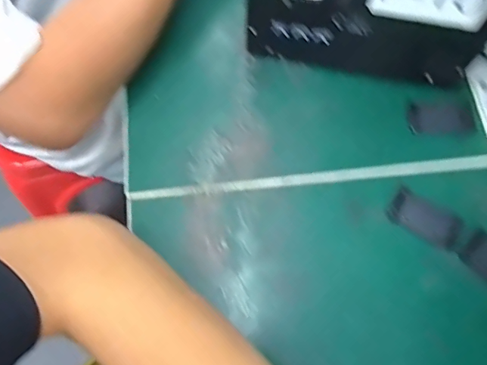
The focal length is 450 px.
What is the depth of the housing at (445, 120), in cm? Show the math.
Edge pixels: (406, 119), (474, 118)
Actual size ≈ 5.8 cm
Size in the image = √((474 − 406)² + (119 − 118)²) = 68 px
Depth = focal length × actual size / size in the image = 450 × 5.8 / 68 = 38.4 cm
